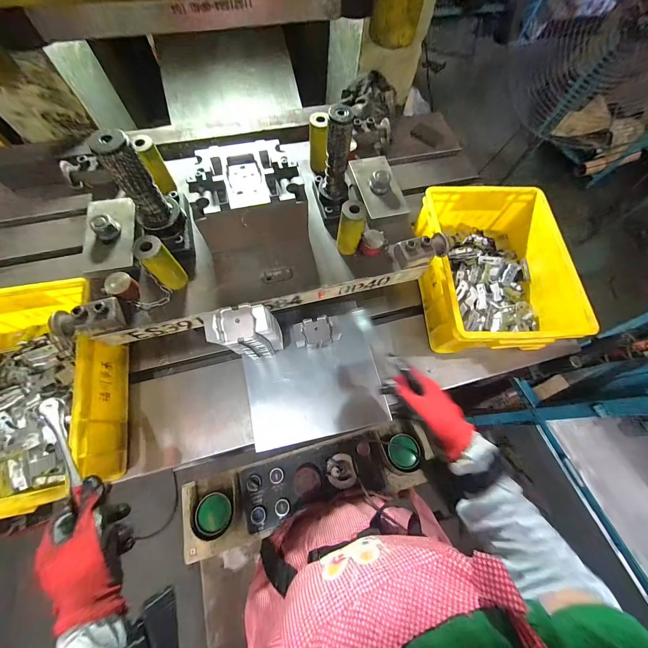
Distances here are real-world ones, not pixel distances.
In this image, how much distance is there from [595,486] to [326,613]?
1009 millimetres

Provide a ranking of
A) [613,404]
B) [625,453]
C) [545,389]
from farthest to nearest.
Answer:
[545,389] → [625,453] → [613,404]

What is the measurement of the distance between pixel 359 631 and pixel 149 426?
47.3 cm

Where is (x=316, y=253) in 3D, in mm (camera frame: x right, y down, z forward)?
(-14, -131, 511)

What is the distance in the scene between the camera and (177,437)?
51.6 centimetres

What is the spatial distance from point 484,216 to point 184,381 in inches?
30.63

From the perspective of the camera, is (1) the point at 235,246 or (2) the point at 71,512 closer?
(2) the point at 71,512

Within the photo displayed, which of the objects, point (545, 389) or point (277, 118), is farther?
point (545, 389)

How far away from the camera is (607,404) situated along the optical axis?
633 mm

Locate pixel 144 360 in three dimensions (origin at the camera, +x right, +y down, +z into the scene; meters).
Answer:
(-0.365, 0.074, 0.557)

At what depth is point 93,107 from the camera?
0.690m

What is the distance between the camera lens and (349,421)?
538 millimetres

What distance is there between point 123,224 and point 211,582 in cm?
138.0

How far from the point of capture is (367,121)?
23.10 inches

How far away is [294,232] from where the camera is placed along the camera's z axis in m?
0.509

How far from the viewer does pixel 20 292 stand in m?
0.473

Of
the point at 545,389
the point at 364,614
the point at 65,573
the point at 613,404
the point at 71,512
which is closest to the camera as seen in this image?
the point at 364,614

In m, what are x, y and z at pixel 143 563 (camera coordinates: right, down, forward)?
(-0.776, 1.025, 1.178)

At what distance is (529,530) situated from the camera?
12.75 inches

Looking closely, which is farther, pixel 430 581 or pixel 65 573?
pixel 65 573

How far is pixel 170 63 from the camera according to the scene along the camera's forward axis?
2.860 ft

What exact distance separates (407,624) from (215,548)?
1.667ft

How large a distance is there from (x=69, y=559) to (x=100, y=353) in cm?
30.0
